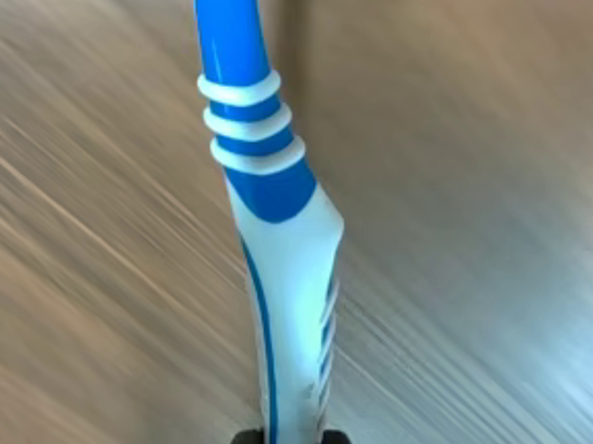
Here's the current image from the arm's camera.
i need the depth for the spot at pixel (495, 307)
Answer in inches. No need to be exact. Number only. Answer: 5
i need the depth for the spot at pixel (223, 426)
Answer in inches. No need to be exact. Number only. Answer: 6
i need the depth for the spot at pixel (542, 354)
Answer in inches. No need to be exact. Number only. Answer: 5
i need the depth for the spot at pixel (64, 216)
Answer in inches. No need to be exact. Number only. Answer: 5
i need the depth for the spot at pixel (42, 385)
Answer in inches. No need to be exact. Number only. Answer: 5
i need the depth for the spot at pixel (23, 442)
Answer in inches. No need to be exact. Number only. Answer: 6
